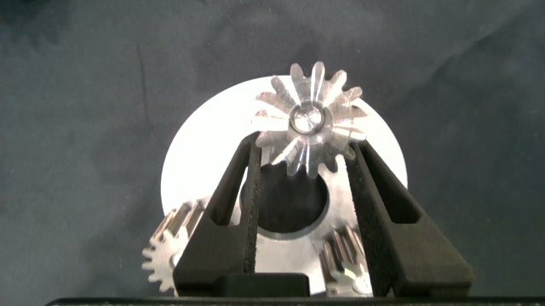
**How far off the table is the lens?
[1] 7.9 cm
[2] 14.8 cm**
2

